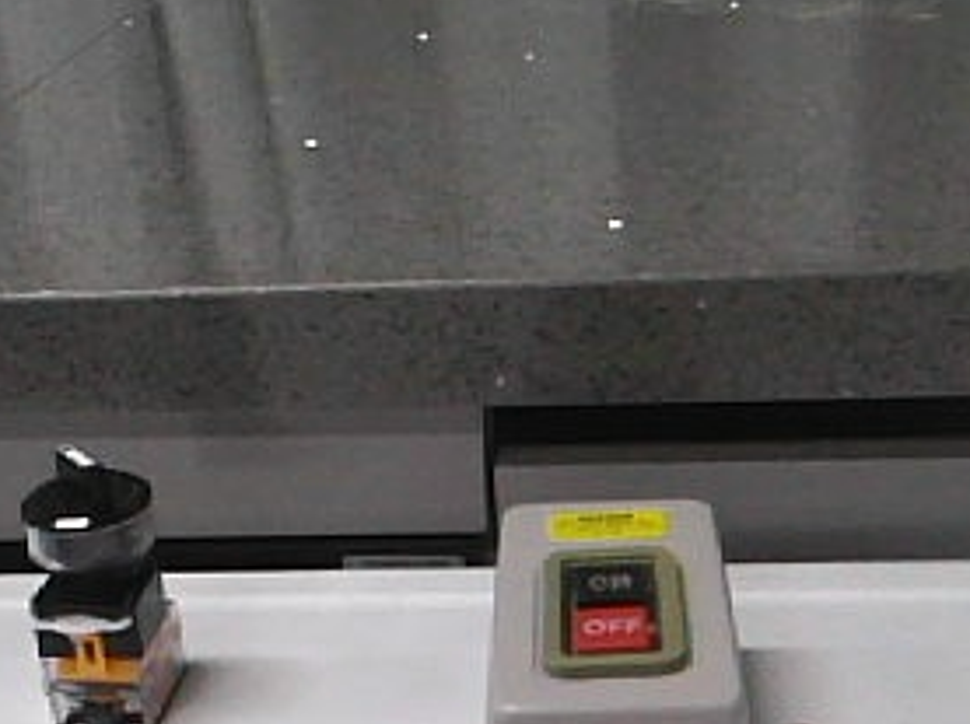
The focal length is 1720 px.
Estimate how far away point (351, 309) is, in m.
0.495
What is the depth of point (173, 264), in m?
0.524
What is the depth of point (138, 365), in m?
0.511
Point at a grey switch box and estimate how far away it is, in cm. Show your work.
Position in the image: (614, 680)
Endpoints: (488, 690), (744, 690)
Size in pixels = 744 - 488 = 256 px
Actual size: about 5.6 cm
Depth = focal length * actual size / size in pixels = 1720 * 5.6 / 256 = 37.6 cm
